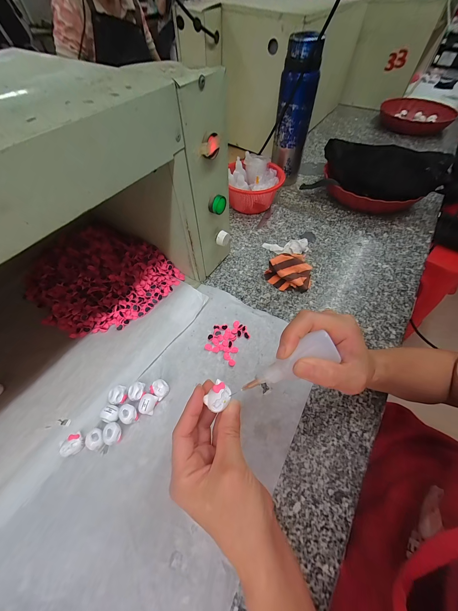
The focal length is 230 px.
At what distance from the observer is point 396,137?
31.58 inches

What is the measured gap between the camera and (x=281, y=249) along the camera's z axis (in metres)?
0.490

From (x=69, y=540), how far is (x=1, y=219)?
331 millimetres

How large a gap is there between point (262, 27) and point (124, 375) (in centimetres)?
78.2

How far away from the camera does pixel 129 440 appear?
30.5cm

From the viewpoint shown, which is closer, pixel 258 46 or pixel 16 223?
pixel 16 223

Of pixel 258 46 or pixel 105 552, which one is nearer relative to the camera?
pixel 105 552

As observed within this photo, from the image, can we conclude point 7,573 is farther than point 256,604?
Yes

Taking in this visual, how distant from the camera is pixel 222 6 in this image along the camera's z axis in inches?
20.78

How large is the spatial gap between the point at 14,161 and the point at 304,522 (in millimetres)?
421

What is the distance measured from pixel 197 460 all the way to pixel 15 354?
0.351 metres

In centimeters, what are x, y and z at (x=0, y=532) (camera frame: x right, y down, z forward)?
(-25.5, 25.3, 25.5)

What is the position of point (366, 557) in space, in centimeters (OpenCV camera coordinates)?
(15.8, 28.9, 26.3)

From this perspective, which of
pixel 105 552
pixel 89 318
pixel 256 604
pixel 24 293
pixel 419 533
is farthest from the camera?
pixel 24 293

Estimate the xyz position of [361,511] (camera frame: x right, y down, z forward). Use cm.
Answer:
(16.9, 26.2, 29.2)

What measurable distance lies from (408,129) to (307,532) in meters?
1.154

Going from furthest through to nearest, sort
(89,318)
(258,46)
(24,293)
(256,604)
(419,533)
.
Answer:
(258,46)
(24,293)
(89,318)
(419,533)
(256,604)

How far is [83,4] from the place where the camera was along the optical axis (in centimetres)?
85.6

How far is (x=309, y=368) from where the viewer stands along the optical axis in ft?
0.610

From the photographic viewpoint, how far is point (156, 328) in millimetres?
378

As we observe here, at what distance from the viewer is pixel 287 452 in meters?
0.293

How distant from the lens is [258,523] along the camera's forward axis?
0.539 feet

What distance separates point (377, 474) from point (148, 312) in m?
0.420
